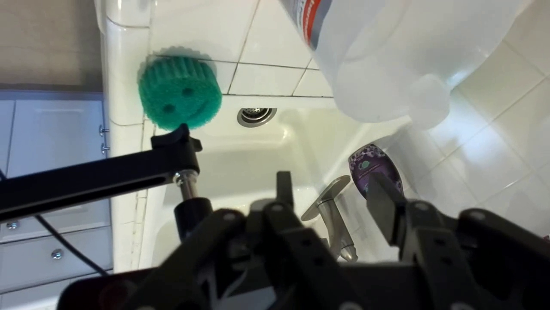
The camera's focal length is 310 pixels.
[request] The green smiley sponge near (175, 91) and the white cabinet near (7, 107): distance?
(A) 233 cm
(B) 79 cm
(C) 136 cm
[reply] (C) 136 cm
